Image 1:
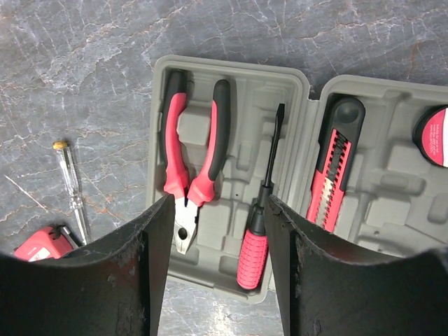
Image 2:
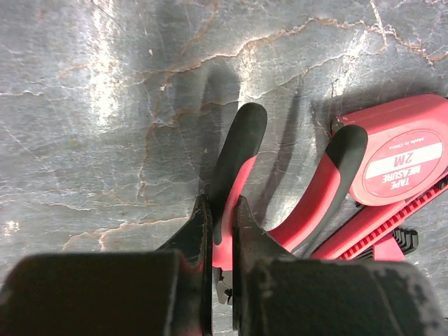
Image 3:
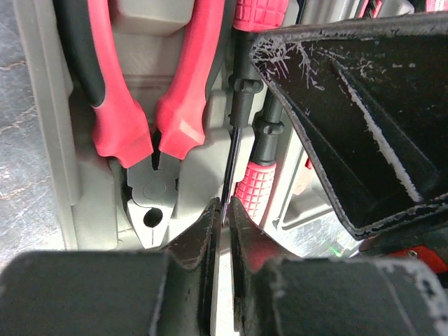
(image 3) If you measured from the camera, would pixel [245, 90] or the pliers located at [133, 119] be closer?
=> the pliers located at [133, 119]
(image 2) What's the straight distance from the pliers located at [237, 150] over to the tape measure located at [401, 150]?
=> 8.5 cm
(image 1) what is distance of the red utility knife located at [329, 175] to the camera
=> 20.9 cm
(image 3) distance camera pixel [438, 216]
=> 6.6 cm
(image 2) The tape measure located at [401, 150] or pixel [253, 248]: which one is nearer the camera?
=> pixel [253, 248]
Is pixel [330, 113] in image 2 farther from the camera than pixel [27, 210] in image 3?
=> yes
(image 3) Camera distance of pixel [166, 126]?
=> 10.7 cm
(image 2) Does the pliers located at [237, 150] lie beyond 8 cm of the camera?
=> yes
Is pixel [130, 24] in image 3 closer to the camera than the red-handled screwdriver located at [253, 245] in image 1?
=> yes
